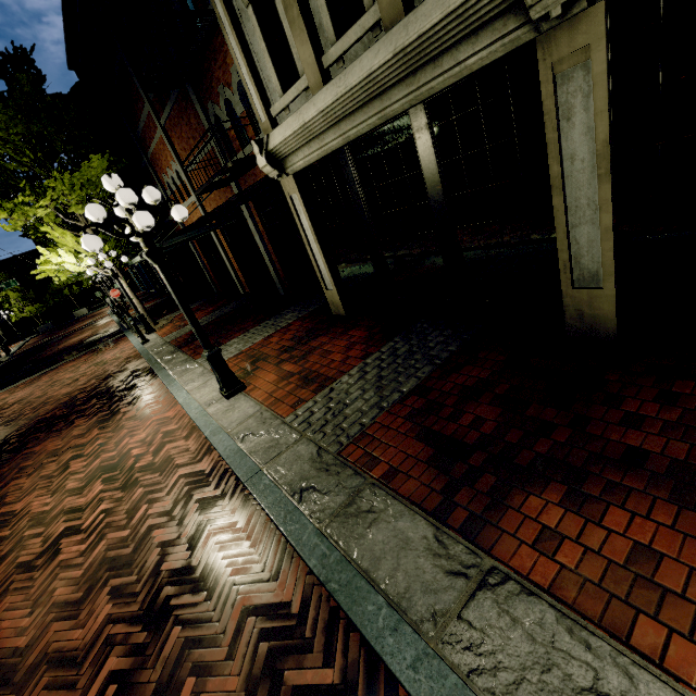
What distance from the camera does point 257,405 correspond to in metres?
5.45

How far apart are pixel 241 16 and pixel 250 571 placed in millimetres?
7941

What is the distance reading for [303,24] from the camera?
468 centimetres

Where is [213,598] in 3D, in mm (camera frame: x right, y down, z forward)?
(-1135, 2119, 2941)

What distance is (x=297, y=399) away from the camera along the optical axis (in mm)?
5199

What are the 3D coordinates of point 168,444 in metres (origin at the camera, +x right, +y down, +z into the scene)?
(-2.93, 1.57, 5.66)

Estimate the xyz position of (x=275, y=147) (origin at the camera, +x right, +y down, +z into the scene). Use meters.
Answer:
(-1.29, -3.57, 6.19)

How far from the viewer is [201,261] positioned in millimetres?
17766

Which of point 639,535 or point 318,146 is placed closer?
point 639,535

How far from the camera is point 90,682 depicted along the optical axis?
106 inches

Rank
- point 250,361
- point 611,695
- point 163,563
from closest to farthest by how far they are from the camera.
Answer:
point 611,695
point 163,563
point 250,361

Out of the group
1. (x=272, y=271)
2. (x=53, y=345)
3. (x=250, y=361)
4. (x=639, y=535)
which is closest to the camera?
(x=639, y=535)

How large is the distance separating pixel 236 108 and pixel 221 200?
407 cm

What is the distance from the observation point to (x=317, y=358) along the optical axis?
6285 millimetres

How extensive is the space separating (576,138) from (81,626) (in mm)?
6386

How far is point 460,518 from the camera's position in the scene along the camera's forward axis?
267 cm

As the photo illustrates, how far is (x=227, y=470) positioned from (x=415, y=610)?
300cm

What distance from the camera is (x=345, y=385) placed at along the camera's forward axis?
5.03 metres

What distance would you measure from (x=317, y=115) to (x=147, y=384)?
743cm

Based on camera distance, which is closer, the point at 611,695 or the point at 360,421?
the point at 611,695

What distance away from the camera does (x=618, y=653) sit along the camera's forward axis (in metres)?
1.74

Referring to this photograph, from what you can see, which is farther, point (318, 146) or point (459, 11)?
point (318, 146)

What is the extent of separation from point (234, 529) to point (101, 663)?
131 centimetres
